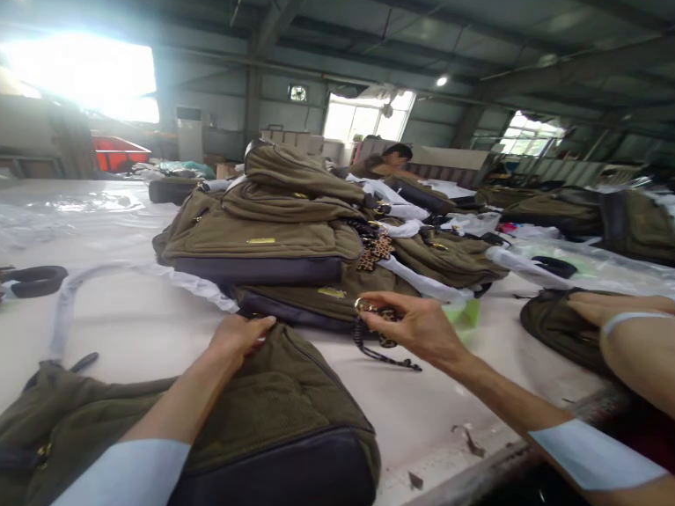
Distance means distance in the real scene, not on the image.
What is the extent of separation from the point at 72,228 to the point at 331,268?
75.9cm

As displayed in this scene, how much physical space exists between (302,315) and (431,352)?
18.0 cm

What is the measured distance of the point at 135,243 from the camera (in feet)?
2.094

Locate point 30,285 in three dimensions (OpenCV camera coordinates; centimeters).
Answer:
(-53.9, 7.9, 38.9)

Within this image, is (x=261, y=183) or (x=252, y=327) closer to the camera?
(x=252, y=327)

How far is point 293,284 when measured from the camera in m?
0.420

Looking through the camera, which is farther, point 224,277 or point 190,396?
point 224,277

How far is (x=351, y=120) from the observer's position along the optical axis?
24.609 feet

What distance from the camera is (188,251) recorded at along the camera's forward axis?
39.9 cm

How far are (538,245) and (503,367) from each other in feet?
2.461

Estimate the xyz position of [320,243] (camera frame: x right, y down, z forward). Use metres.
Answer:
(-0.029, -0.018, 0.425)

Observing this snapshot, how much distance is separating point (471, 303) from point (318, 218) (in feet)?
1.160

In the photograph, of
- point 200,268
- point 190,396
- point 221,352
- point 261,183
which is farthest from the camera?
point 261,183

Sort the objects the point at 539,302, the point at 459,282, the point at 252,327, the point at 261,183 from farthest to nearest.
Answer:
the point at 539,302
the point at 459,282
the point at 261,183
the point at 252,327

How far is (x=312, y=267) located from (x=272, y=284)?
0.073 metres

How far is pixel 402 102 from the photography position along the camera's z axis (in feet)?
26.448

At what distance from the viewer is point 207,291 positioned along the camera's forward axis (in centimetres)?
37.3

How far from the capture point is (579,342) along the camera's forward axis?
554 millimetres

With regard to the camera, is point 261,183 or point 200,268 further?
point 261,183

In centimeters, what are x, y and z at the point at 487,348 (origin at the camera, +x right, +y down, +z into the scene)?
(22.9, 20.0, 50.1)

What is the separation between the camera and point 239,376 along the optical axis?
30.8cm

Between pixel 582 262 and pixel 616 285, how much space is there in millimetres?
171

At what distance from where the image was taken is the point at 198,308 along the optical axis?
1.478 feet
